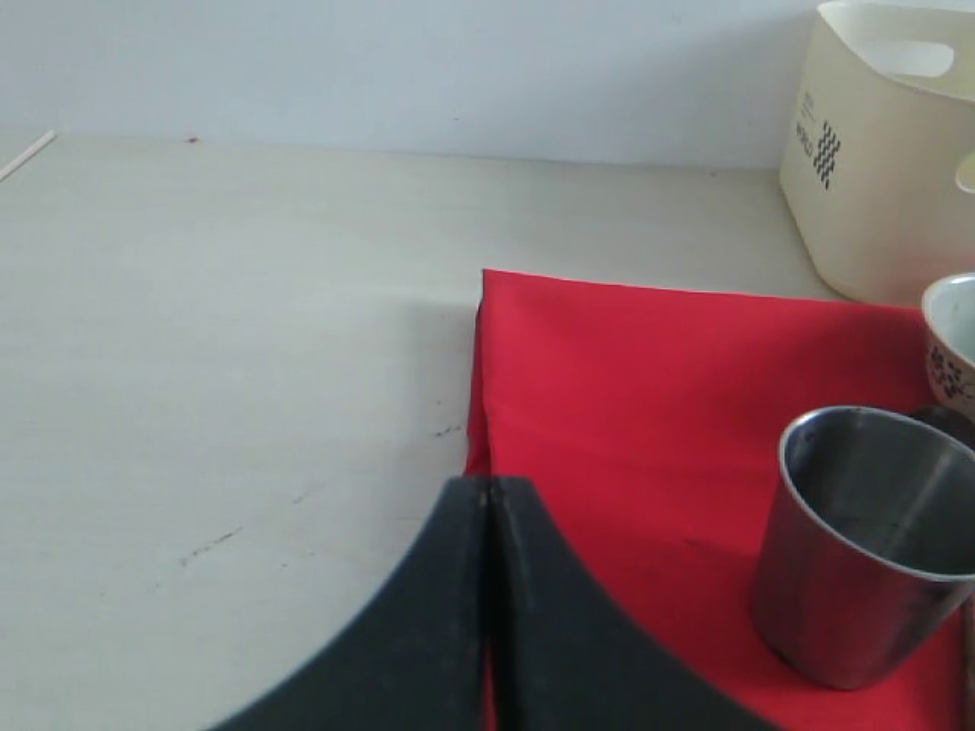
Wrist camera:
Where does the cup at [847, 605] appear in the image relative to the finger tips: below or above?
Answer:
Below.
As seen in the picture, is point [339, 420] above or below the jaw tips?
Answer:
Above.
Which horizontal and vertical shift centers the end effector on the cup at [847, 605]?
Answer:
Right 11.5 centimeters / down 9.5 centimeters.
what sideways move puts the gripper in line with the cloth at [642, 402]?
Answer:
Right 8.0 centimeters.
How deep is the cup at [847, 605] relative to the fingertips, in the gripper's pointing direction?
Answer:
About 9.6 centimeters.
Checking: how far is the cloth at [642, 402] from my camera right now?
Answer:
About 38.9 centimeters.
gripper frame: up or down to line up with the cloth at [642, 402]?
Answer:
Down.
